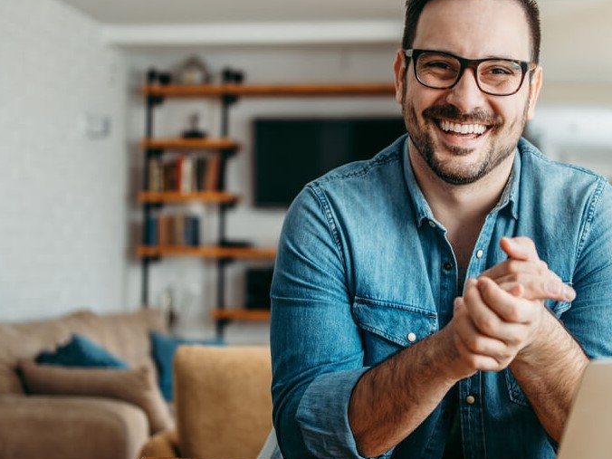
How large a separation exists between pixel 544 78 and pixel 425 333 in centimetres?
393

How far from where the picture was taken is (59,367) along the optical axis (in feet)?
12.1

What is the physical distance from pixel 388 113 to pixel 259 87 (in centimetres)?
87

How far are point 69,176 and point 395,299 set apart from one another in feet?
14.3

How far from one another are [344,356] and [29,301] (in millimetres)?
3985

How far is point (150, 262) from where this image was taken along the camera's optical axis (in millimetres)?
6177

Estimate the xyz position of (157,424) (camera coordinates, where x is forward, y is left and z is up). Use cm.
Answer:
(345, 57, -75)

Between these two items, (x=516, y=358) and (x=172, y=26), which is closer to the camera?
(x=516, y=358)

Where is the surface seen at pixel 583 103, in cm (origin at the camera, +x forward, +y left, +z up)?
(490, -159, 72)

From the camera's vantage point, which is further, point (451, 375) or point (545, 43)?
point (545, 43)

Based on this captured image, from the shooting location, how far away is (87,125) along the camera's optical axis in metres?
5.53

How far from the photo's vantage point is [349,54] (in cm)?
588

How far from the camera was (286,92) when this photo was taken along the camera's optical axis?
5821mm

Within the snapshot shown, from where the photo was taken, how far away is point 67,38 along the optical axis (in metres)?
5.27

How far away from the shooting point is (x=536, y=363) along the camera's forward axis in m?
1.05

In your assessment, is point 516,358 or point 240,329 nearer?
point 516,358

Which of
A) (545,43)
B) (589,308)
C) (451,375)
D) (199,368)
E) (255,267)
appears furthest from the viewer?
(255,267)

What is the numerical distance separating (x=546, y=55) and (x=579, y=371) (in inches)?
163

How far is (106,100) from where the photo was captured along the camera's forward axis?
582 centimetres

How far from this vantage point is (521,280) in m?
0.90

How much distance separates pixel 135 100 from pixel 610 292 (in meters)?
5.32

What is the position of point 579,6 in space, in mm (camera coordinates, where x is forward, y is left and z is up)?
(4715, -1511, 1232)

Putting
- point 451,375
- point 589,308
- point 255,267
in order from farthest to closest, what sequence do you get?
point 255,267 > point 589,308 > point 451,375
